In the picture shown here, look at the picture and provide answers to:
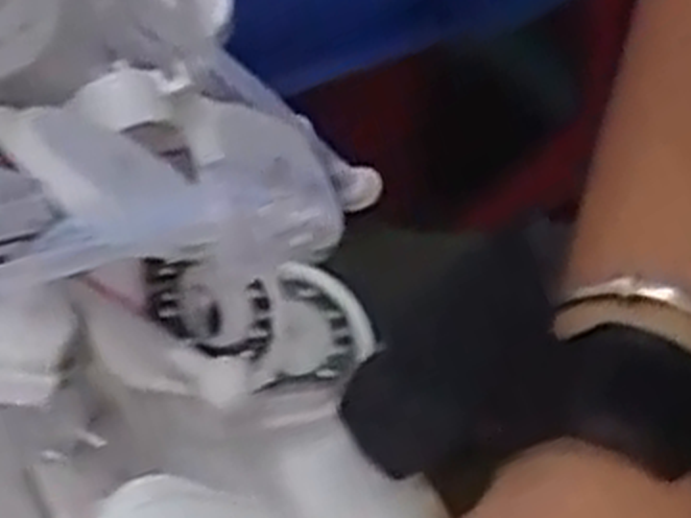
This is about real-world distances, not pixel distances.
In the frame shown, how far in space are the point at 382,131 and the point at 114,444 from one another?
24.58 inches

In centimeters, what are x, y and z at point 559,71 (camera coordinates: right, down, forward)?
(16.0, -13.9, 97.1)

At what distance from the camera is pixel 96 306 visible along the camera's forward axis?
28.4cm

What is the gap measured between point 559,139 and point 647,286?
2.227 ft

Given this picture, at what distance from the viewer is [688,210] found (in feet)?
1.074

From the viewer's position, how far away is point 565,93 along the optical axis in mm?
985

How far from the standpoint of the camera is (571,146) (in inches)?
39.30

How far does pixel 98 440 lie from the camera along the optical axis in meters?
0.320

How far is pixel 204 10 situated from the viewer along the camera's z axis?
367 millimetres

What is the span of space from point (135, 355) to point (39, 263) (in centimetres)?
4.4

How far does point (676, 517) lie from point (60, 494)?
0.153 meters

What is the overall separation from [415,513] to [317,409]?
0.037 metres

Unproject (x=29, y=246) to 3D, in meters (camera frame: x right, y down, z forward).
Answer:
(-0.064, -0.002, 0.256)

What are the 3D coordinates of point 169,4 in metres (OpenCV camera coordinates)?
(-0.049, -0.070, 0.355)

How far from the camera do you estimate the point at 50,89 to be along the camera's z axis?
32.3 centimetres

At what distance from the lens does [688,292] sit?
326 millimetres

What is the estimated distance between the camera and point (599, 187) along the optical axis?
0.349 meters
